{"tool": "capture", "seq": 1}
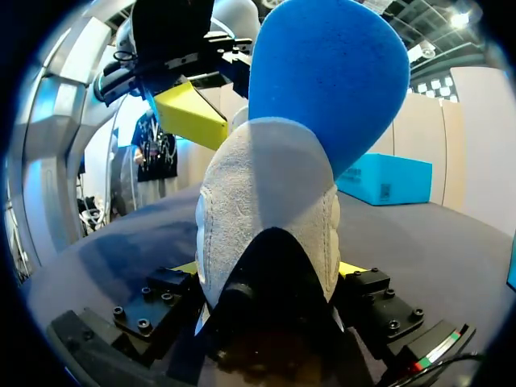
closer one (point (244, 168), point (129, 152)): Point (244, 168).
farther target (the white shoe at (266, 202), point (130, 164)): Point (130, 164).
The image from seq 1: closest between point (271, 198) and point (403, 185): Point (271, 198).
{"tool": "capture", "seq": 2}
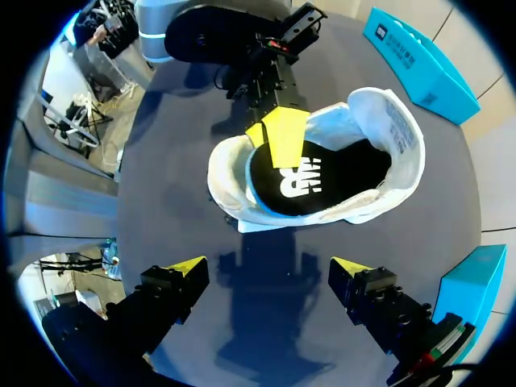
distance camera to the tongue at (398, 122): 0.076 m.
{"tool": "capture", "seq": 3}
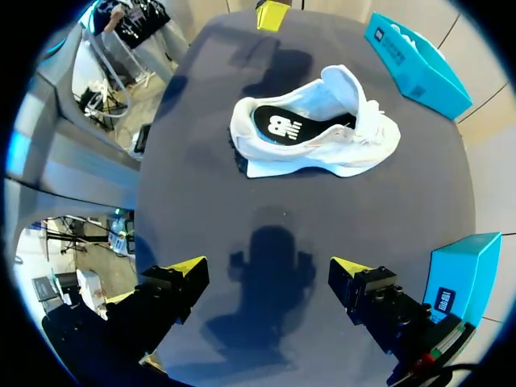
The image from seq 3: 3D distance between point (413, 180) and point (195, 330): 0.532 m.
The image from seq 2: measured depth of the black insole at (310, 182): 0.117 m.
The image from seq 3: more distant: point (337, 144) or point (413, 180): Point (413, 180).
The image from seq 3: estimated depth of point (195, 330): 0.233 m.
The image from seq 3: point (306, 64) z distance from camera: 0.312 m.
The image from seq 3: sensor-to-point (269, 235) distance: 0.258 m.
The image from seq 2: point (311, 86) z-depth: 0.251 m.
